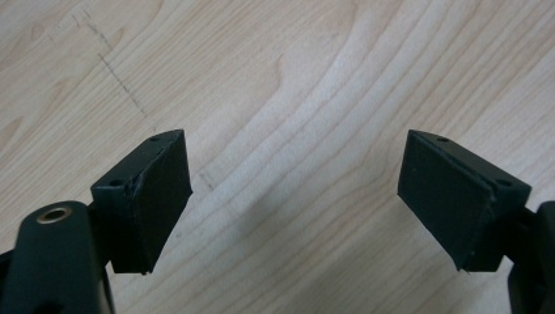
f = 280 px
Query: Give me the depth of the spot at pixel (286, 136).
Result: about 129 mm
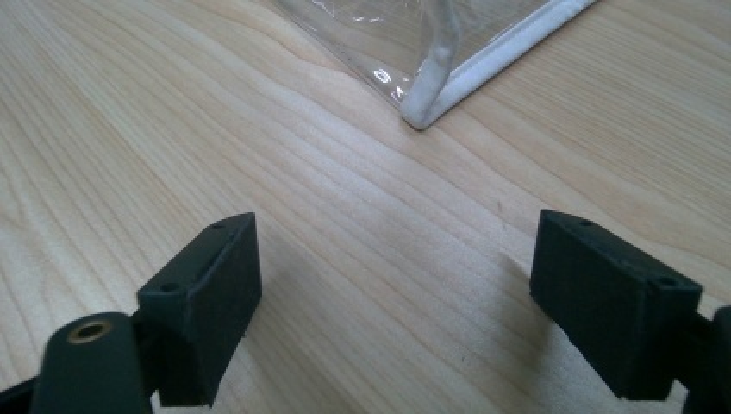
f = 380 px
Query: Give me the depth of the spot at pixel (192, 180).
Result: about 120 mm
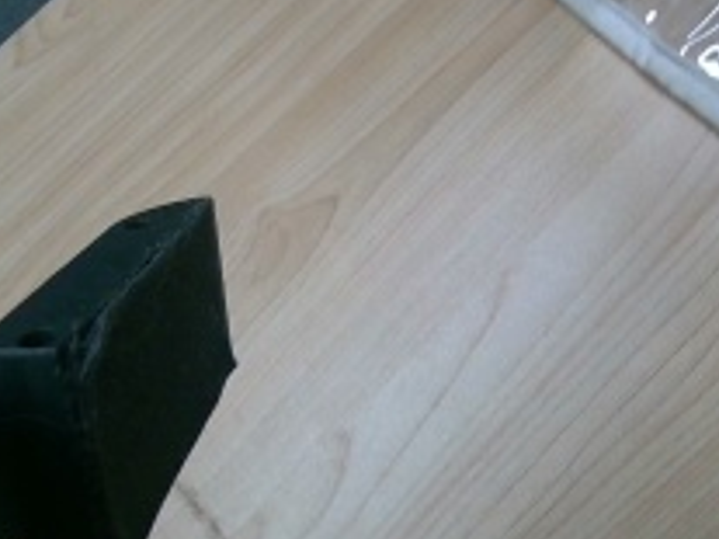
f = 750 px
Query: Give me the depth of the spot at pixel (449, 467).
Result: about 203 mm
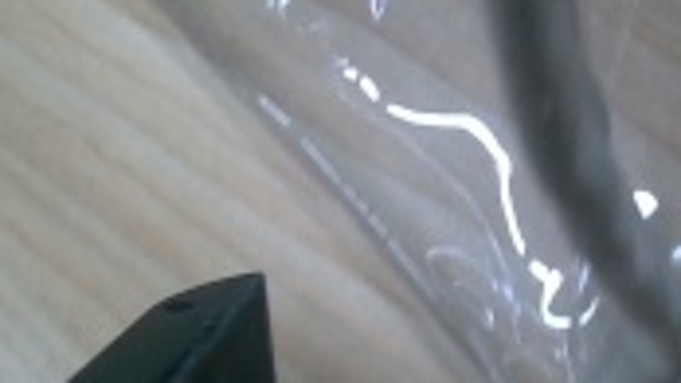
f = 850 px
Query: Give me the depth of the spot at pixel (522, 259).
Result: about 112 mm
